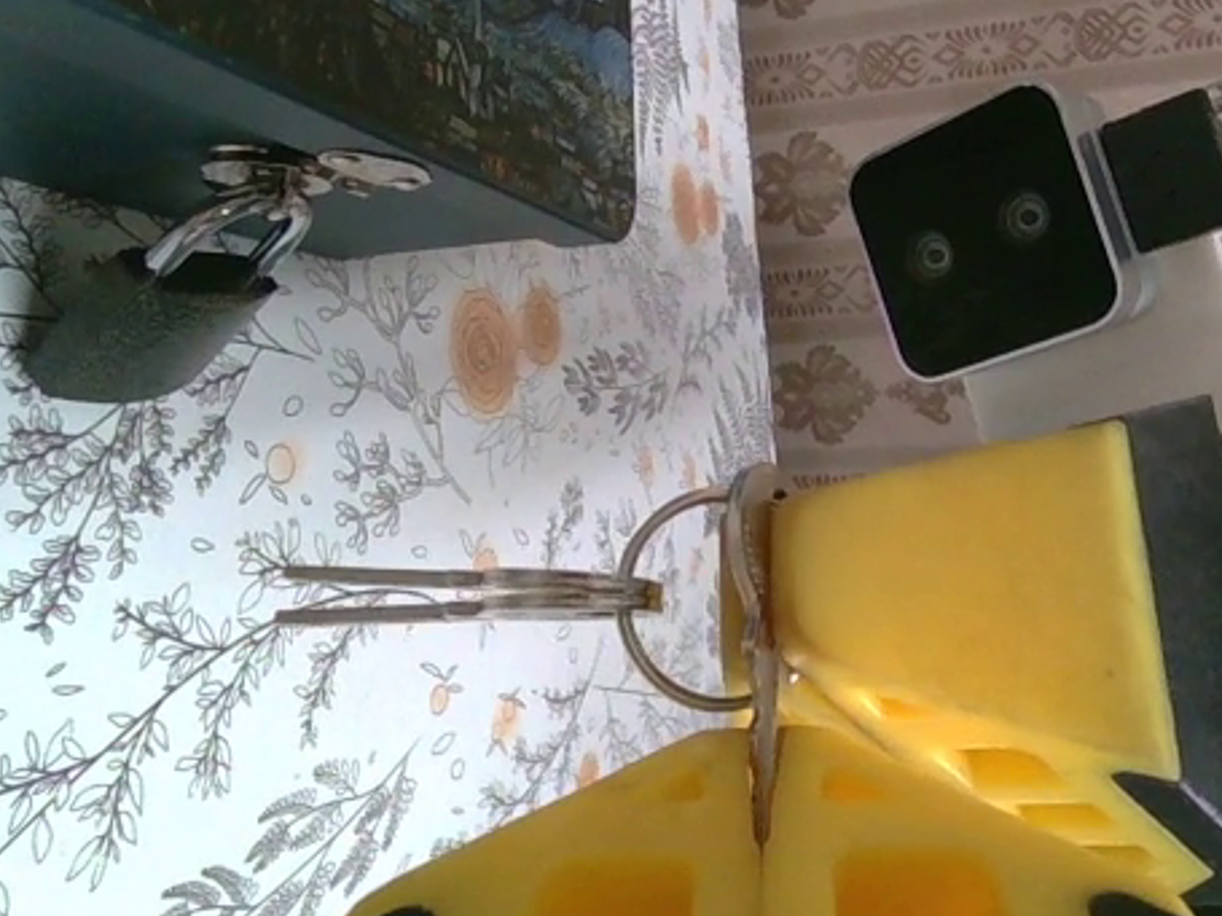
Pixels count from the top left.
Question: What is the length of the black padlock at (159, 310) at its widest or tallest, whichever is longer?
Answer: 1.9 in.

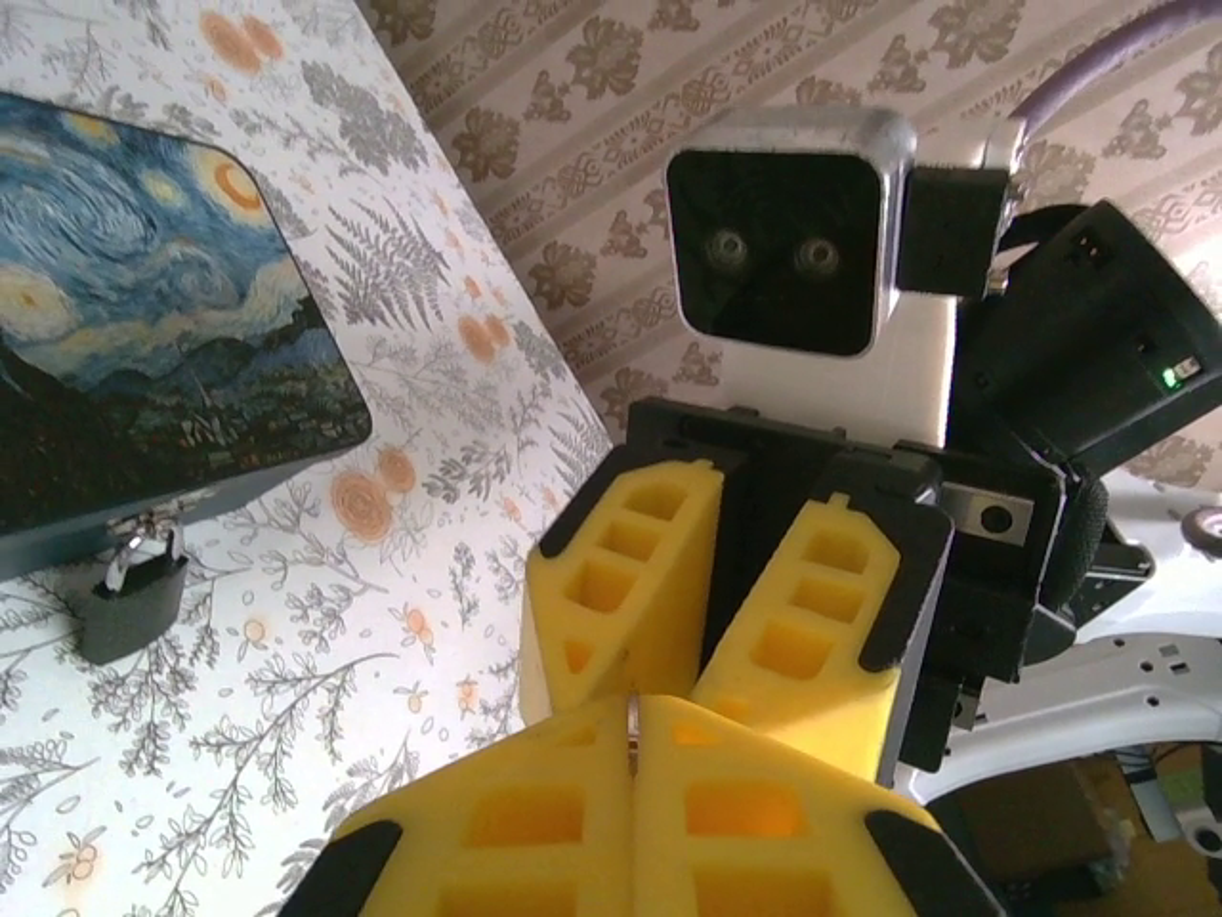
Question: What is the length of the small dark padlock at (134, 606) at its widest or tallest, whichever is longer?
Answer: 1.9 in.

